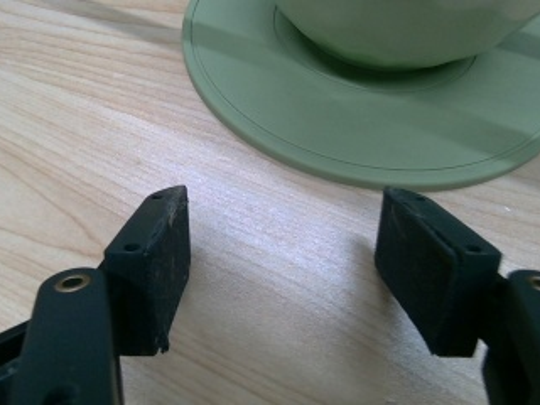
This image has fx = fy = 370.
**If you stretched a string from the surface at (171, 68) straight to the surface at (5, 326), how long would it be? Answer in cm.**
10.6 cm

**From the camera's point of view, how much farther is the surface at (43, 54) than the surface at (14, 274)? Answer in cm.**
4.5 cm

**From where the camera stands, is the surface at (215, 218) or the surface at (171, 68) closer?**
The surface at (215, 218)

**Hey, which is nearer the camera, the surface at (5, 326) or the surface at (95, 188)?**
The surface at (5, 326)

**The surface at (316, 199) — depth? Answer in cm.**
11.8 cm

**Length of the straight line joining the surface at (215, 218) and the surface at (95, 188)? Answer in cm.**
4.1 cm

